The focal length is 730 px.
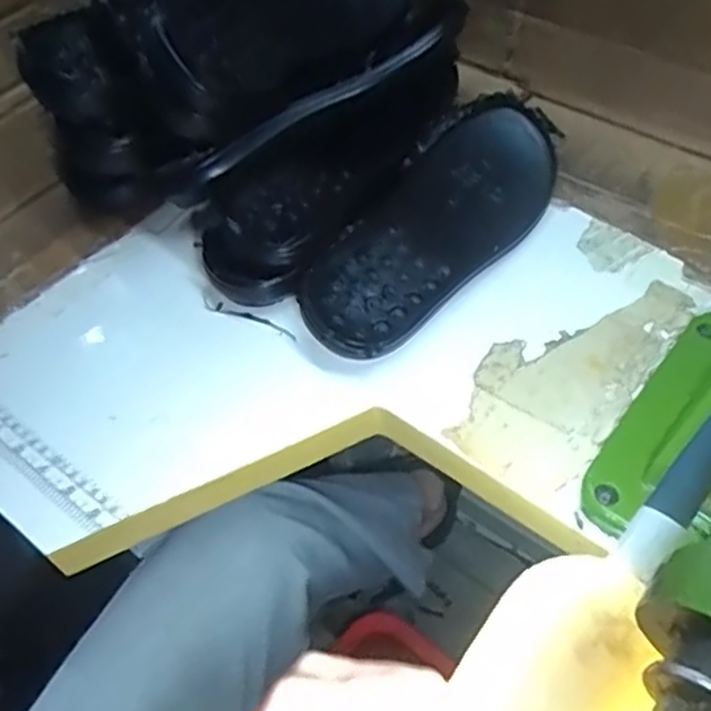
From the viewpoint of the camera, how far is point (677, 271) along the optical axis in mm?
548

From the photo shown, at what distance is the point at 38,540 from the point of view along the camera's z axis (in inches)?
17.74

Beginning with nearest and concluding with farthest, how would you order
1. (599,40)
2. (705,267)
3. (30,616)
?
(705,267)
(599,40)
(30,616)

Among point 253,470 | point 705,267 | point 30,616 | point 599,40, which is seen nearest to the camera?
point 253,470

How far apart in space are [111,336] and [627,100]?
476 mm

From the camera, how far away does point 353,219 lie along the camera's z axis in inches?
21.01

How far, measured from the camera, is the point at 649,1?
0.569m

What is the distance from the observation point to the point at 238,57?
1.638 feet

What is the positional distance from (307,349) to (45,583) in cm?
90.4

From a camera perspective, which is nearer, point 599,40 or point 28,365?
point 28,365

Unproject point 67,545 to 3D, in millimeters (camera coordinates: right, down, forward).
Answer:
(-177, 117, 454)

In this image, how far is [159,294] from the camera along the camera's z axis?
585 mm

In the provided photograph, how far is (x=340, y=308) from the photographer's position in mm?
509

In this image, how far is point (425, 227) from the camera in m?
0.561

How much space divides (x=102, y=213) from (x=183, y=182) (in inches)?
4.39

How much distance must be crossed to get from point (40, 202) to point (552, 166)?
0.435m

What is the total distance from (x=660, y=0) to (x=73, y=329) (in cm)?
51.8

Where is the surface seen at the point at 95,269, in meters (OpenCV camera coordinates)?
(-0.208, -0.069, 0.591)

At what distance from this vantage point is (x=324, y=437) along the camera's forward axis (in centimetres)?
48.6

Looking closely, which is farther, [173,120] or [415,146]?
[415,146]

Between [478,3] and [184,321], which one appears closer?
[184,321]

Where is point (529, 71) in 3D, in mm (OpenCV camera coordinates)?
(160, -260, 673)

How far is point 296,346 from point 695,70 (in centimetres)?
38.9
